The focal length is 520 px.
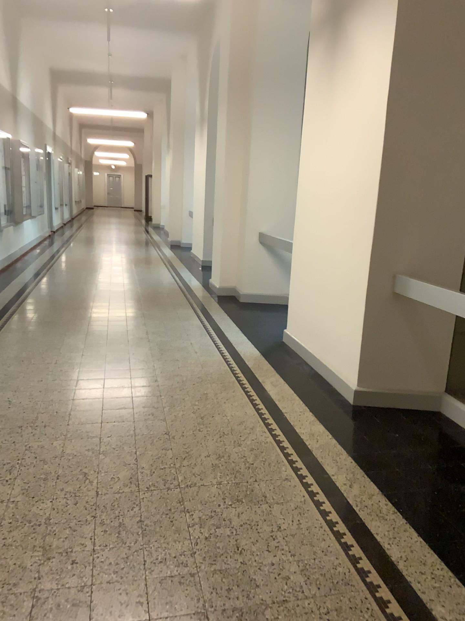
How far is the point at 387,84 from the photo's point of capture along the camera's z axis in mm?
3273

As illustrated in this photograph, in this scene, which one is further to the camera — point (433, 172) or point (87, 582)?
point (433, 172)

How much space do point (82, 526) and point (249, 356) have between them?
2577 mm

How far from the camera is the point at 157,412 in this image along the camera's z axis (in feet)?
11.3

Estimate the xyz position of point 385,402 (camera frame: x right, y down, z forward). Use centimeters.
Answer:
(108, 67, 369)

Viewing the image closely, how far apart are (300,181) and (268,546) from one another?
328 centimetres

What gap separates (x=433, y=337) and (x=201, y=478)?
1933 millimetres

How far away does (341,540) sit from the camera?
223 centimetres

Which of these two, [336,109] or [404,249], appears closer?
[404,249]

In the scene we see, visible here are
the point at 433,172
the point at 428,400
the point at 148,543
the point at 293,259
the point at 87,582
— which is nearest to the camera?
the point at 87,582

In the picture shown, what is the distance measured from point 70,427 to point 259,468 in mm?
1208

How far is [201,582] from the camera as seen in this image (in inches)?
77.7

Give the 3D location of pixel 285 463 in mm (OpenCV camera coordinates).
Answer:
(289, 854, 2871)

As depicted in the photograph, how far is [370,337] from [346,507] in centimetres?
143

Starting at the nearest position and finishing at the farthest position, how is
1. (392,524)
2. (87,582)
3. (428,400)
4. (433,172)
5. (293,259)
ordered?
(87,582), (392,524), (433,172), (428,400), (293,259)

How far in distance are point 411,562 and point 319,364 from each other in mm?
2391

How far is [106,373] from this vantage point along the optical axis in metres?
4.11

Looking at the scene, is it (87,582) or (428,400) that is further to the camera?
(428,400)

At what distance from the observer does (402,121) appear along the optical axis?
10.9 feet

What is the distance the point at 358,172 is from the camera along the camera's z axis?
3.70 meters

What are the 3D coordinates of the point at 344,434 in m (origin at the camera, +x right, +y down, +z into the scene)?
(0.69, 0.79, 3.26)

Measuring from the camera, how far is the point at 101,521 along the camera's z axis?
2.30m

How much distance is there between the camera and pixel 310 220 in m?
4.55
